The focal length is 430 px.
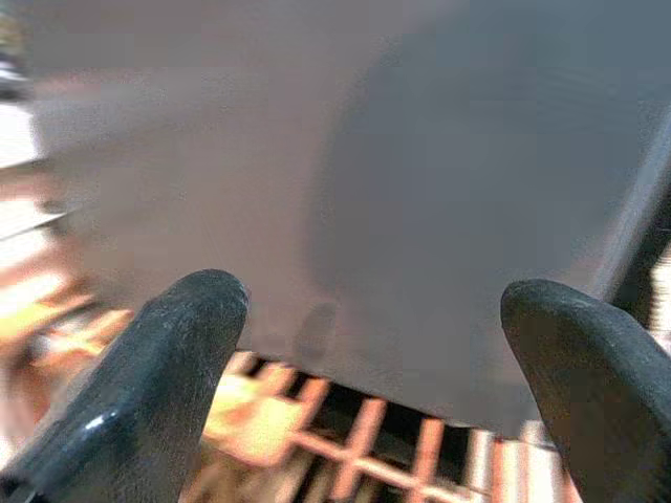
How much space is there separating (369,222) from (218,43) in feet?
0.434

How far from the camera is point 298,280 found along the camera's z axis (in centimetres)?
30.0

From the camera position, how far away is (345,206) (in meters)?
0.256

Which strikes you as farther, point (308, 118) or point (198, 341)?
point (308, 118)

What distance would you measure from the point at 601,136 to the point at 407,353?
0.174 metres

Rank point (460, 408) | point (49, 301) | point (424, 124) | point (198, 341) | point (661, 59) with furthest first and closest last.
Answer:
point (49, 301), point (460, 408), point (424, 124), point (661, 59), point (198, 341)

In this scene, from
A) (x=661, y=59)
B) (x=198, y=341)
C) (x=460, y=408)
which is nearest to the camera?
(x=198, y=341)

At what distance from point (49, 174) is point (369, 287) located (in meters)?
0.283

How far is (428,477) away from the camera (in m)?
0.285

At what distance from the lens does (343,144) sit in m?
0.237

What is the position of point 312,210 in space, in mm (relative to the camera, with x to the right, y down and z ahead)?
(-13, -26, 266)

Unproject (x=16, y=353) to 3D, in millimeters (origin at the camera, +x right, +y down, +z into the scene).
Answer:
(-267, 86, 359)

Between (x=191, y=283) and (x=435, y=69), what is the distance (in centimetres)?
16.8

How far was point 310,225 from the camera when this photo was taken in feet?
0.894

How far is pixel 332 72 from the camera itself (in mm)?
221

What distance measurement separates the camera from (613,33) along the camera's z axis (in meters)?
0.171

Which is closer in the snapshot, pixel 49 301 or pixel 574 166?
pixel 574 166

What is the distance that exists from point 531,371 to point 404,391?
9.24 inches

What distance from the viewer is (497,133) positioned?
204 mm

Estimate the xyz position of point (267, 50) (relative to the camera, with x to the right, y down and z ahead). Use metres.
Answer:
(-0.035, -0.108, 0.229)

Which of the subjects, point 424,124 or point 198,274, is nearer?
point 198,274

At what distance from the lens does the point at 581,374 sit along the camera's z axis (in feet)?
0.238
